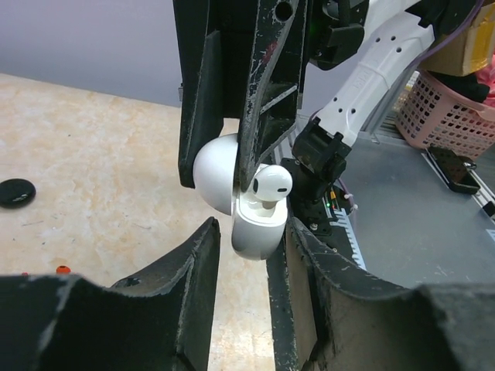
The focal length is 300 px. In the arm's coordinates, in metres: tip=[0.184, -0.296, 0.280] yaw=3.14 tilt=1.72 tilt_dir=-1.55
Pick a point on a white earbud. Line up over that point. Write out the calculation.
White earbud: at (272, 182)
Spot straight below the gripper: (253, 224)
Error right in the image ≈ 0.001 m
Error up in the image ≈ -0.009 m (as if seen from straight overhead; perspective puts the point's pixel above the landing spot)
Image right, in the arm's axes = (cos(yaw), sin(yaw)) = (cos(3.14), sin(3.14)) = (-1.000, 0.002)
Image up, in the arm's axes = (-sin(yaw), cos(yaw)) = (-0.002, -1.000)
Move = error right * image right + error up * image up = 0.001 * (-1.000, 0.002) + (-0.009) * (-0.002, -1.000) = (-0.001, 0.009) m
New position = tip + move = (0.184, -0.296) + (-0.001, 0.009) = (0.183, -0.287) m
Distance to move = sqrt((-0.001)^2 + 0.009^2) = 0.009 m
Already lined up (within 0.02 m)? 0.009 < 0.02, so yes
